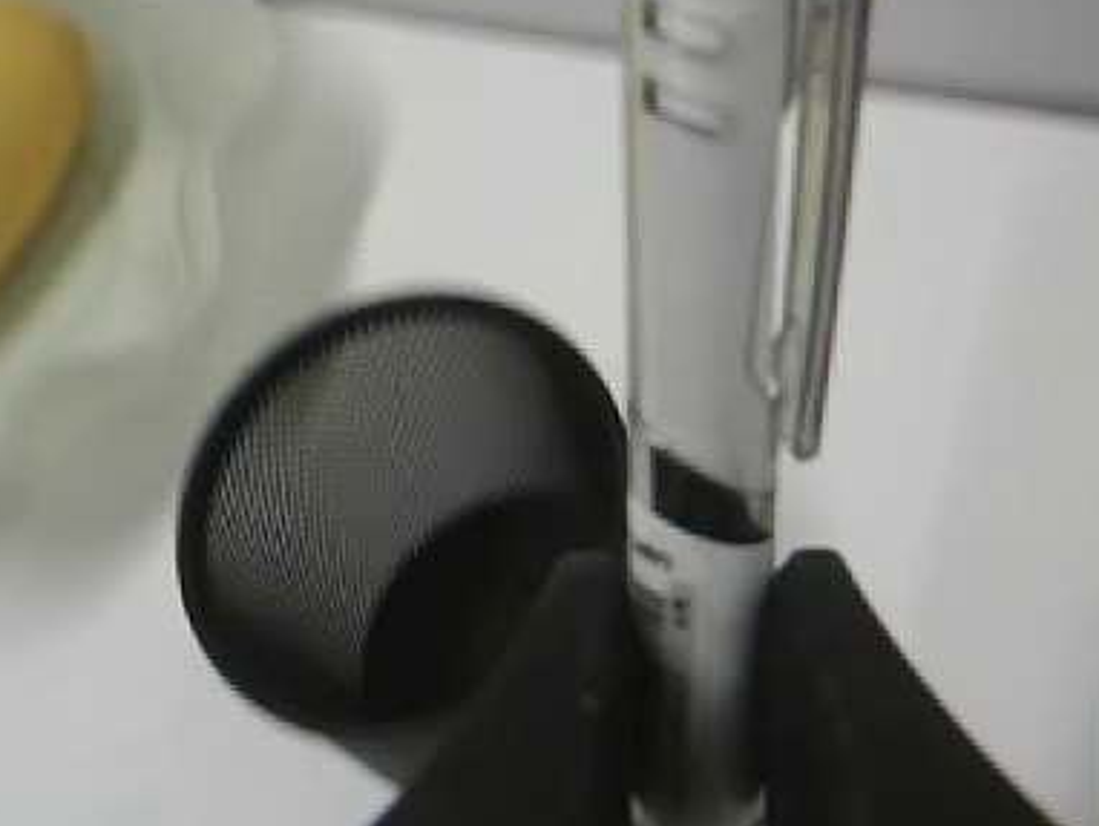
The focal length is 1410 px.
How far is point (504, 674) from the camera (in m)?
0.098
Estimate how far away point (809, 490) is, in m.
0.338
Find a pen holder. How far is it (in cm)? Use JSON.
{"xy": [398, 479], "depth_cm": 30.3}
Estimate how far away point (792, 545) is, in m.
0.334
